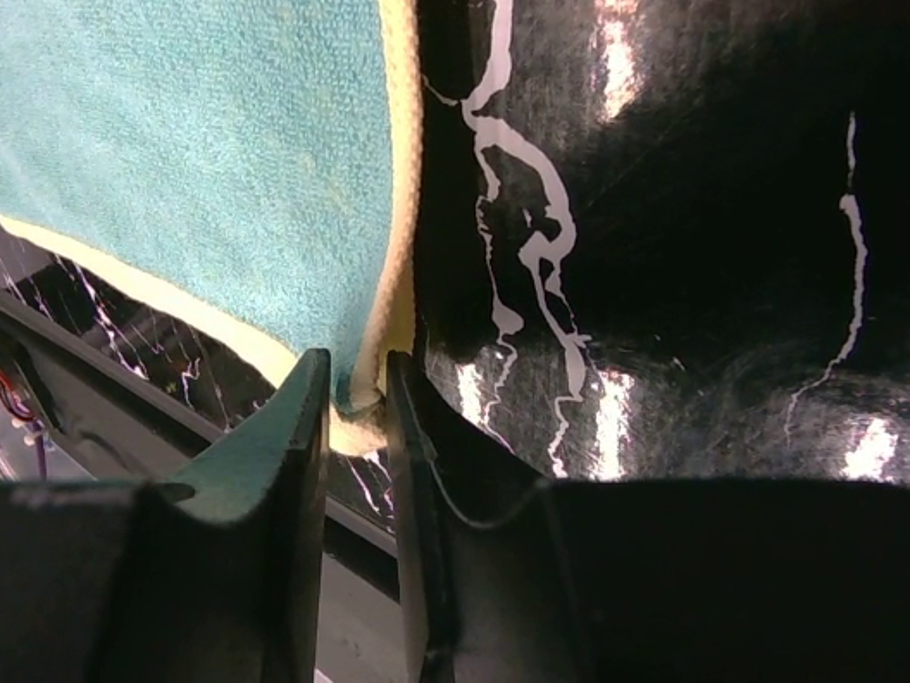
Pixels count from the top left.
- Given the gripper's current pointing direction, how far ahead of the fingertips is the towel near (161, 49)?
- 53 millimetres
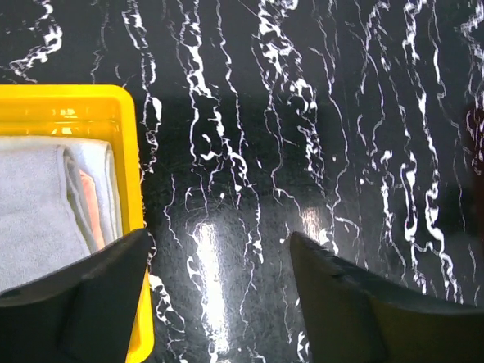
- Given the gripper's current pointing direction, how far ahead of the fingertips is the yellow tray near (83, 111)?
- 179 millimetres
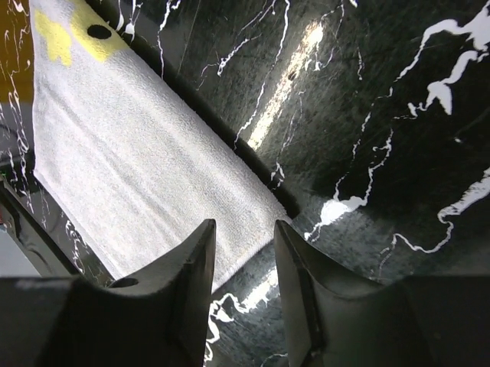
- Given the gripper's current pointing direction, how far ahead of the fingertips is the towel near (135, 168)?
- 84 millimetres
